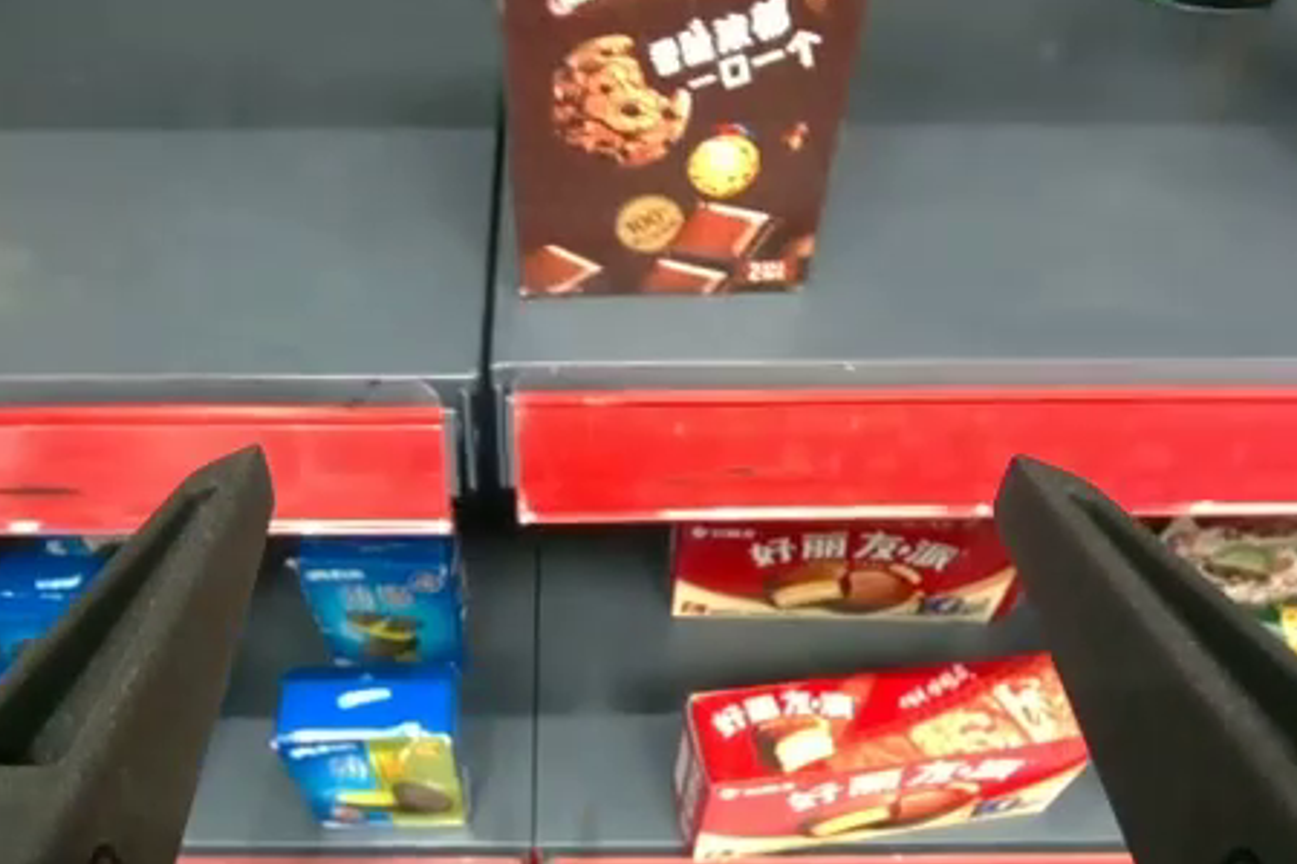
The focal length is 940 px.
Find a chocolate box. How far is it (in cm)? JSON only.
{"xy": [677, 88], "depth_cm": 28.3}
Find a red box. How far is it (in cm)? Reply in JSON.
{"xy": [862, 755], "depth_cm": 55.0}
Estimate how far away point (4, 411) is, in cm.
29.6
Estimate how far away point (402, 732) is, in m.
0.538
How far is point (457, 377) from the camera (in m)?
0.309
